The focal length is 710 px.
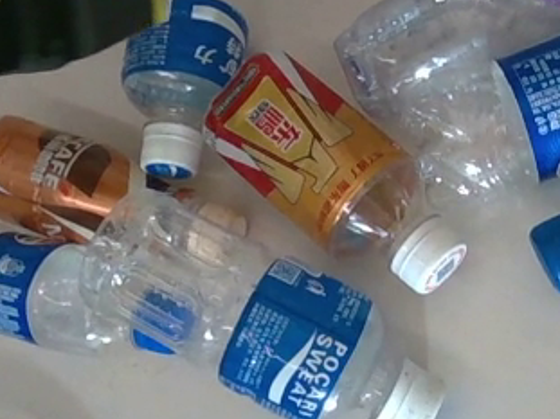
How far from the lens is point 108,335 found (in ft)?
1.115

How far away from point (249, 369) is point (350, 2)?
0.699ft

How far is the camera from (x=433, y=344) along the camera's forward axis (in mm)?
321

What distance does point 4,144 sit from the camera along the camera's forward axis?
380 mm

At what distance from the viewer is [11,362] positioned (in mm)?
414

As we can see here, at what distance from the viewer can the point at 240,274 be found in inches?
11.43

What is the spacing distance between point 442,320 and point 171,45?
7.32 inches

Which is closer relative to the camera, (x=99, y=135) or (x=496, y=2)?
(x=496, y=2)

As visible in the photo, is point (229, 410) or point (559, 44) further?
point (229, 410)

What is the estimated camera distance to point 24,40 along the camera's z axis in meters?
0.234

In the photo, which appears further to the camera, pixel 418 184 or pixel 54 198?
pixel 54 198

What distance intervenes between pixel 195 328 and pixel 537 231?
144mm

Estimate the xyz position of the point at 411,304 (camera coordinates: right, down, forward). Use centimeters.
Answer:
(6.1, 4.5, 33.0)

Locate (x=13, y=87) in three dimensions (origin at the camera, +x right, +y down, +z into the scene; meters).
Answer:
(-0.179, -0.082, 0.477)

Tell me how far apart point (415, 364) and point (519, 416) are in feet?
0.166

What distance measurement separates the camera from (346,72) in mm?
330

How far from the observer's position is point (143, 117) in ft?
1.398

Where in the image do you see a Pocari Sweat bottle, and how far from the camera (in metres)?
[285, 338], 0.280 metres
